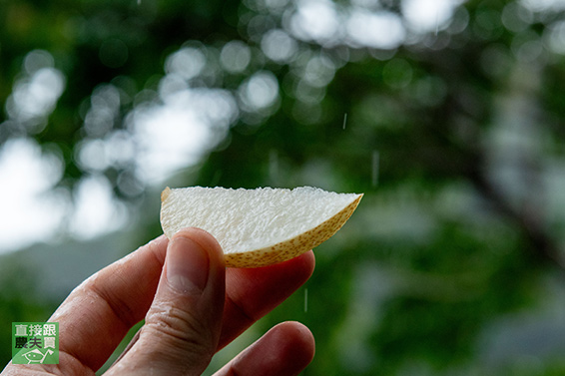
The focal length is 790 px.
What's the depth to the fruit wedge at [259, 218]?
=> 11.3 inches.
